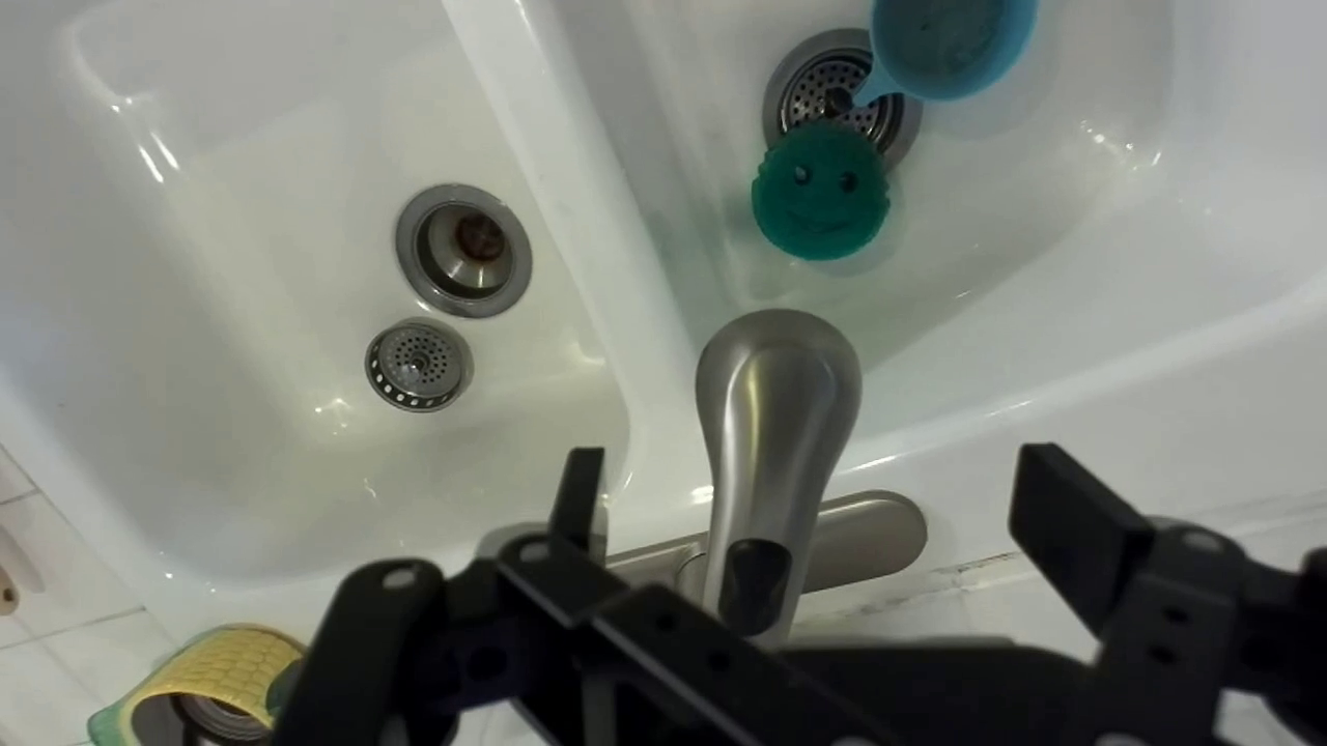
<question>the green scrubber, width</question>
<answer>97 millimetres or so.</answer>
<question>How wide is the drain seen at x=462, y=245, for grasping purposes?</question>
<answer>I'd put it at 111 millimetres.</answer>
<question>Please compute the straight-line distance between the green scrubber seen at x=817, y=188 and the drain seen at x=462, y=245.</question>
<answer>290 millimetres or so.</answer>
